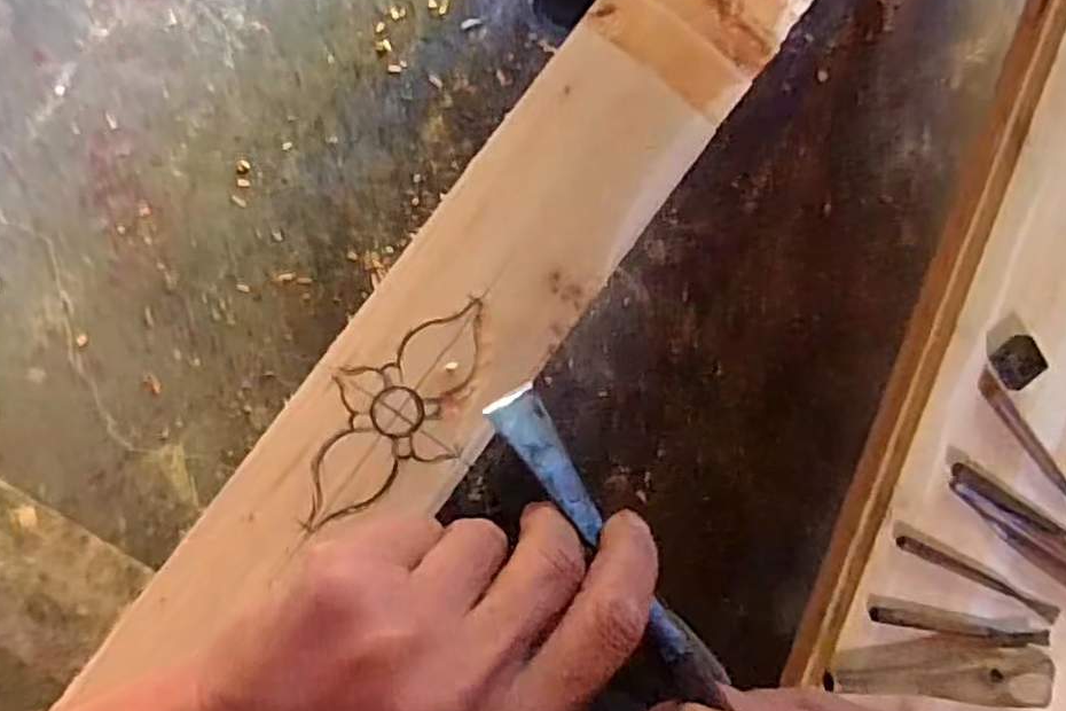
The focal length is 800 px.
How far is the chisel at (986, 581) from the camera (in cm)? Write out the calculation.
Edges: (893, 532), (1059, 614)
Real size: about 22.2 cm
Size in pixels = sqrt((1059 - 893)^2 + (614 - 532)^2) = 185 px
Depth = focal length * real size / size in pixels = 800 * 22.2 / 185 = 96.0 cm
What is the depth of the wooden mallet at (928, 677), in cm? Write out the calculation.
Edges: (835, 663), (1054, 679)
Real size: about 26.0 cm
Size in pixels = sqrt((1054 - 835)^2 + (679 - 663)^2) = 220 px
Depth = focal length * real size / size in pixels = 800 * 26.0 / 220 = 94.5 cm
